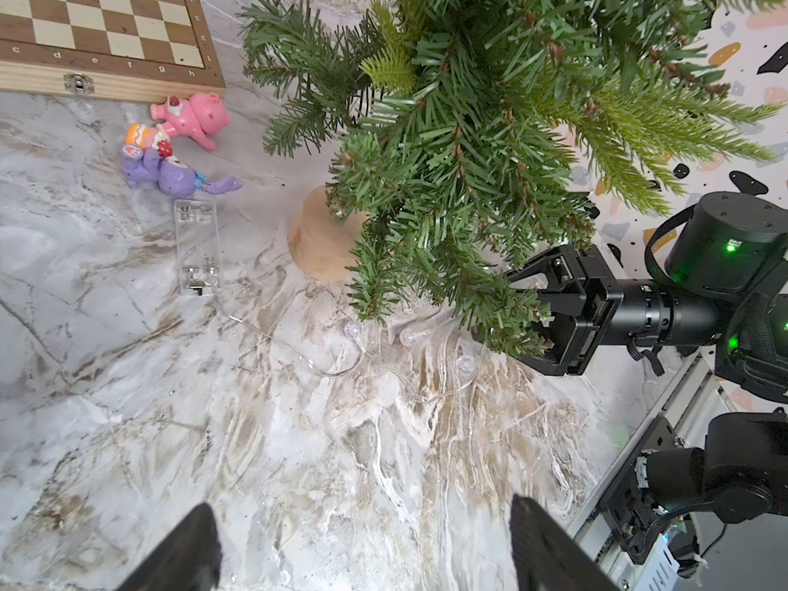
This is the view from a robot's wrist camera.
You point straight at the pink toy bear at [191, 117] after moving 16.2 cm left and 6.1 cm up.
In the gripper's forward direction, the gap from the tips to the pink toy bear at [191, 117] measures 33.2 cm.
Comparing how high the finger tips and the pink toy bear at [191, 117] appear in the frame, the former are lower.
